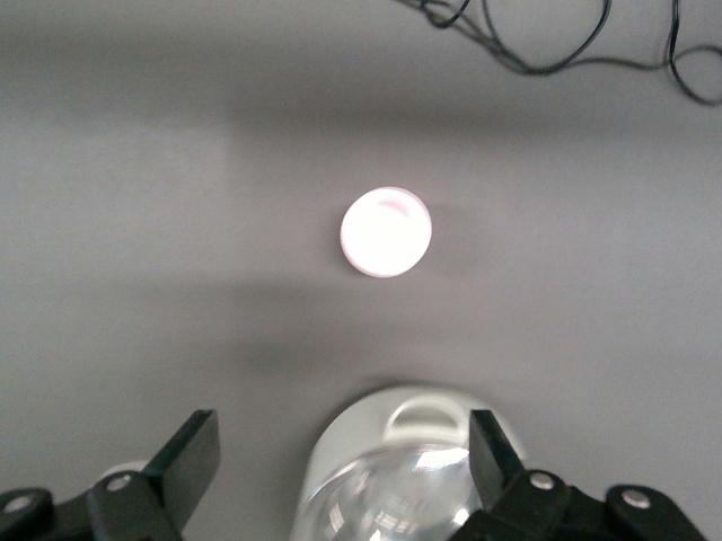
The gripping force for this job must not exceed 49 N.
Prompt: Give the depth of the point seen at <387, 230> relative to the camera. (Unit: inches) A rough figure will do. Return JSON.
Response: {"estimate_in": 18}

Prompt: Looking at this photo, what's the depth of pixel <674, 55>, in inches? A rough figure will do. Return JSON.
Response: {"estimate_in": 17}

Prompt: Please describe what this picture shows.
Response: Two black gripper fingers reach in from the bottom of the view over a plain grey surface that holds a bright white round object, a white object with a clear, shiny, rounded part, and some dark cables.

Prompt: Between the point seen at <387, 230> and the point seen at <419, 479>, how far is it, in inches? A rough figure will do. Return JSON.
Response: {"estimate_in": 11}

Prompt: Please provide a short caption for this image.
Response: Robot gripper above a grey surface with white objects

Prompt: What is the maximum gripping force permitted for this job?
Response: 49 N

Prompt: What's the depth to pixel <167, 366>, in inches? A rough figure will do. Return JSON.
Response: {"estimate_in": 20}

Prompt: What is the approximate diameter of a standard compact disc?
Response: A standard compact disc is approximately 12 centimetres in diameter.

